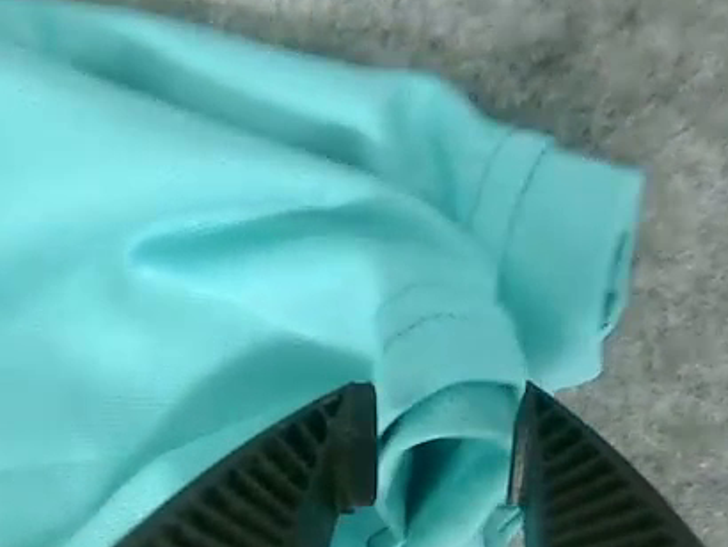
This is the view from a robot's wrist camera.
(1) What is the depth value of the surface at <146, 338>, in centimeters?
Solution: 17.6 cm.
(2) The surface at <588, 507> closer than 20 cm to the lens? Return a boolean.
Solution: True
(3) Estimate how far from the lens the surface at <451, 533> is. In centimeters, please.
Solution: 16.0 cm.
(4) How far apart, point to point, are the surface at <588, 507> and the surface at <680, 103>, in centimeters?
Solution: 10.7 cm.
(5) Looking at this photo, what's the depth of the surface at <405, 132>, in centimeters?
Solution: 15.6 cm.
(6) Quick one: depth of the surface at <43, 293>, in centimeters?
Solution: 17.2 cm.
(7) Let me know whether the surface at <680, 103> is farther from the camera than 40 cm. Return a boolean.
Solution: False
